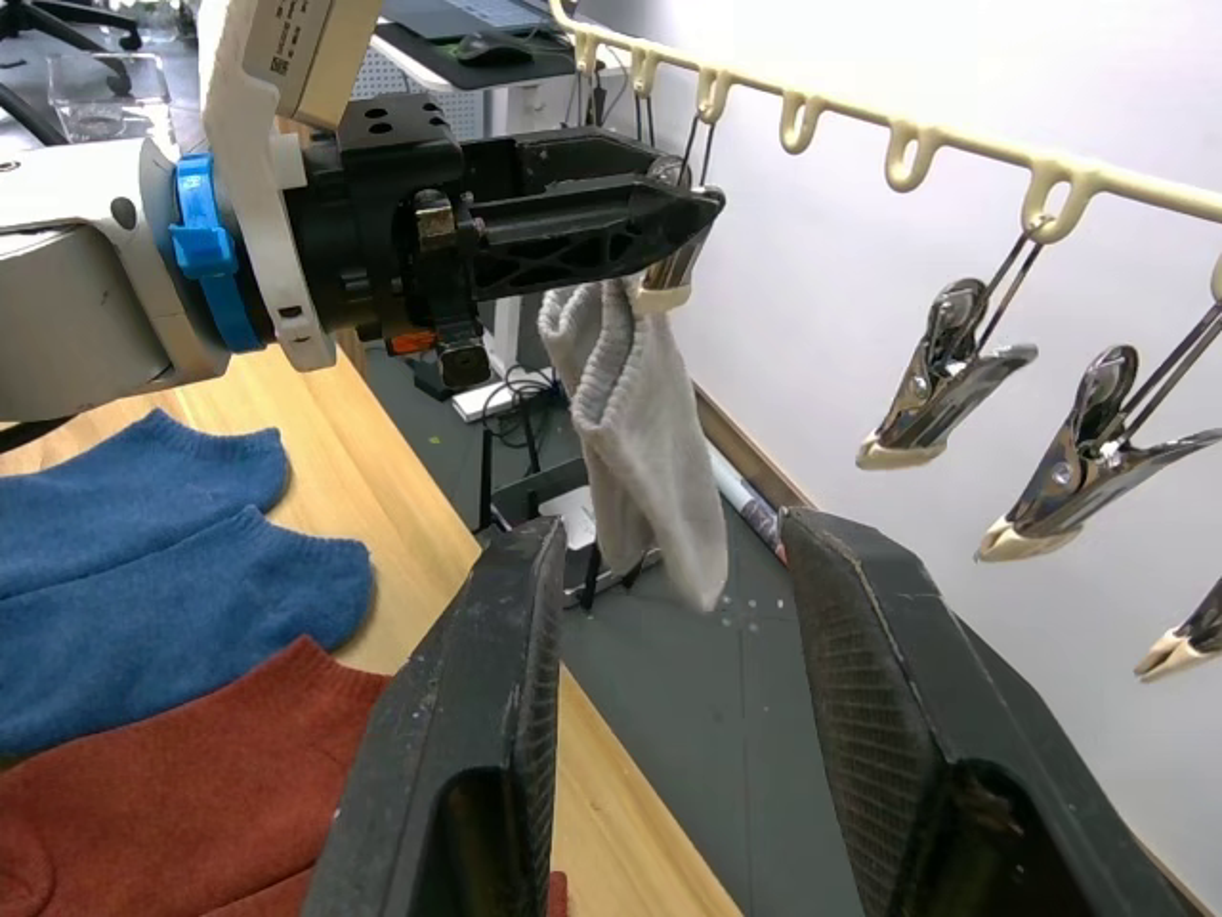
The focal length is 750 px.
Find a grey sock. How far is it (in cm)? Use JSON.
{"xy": [636, 453], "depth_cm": 31.3}
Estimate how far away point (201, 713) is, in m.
0.307
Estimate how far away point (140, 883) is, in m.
0.261
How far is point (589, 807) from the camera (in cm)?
30.1
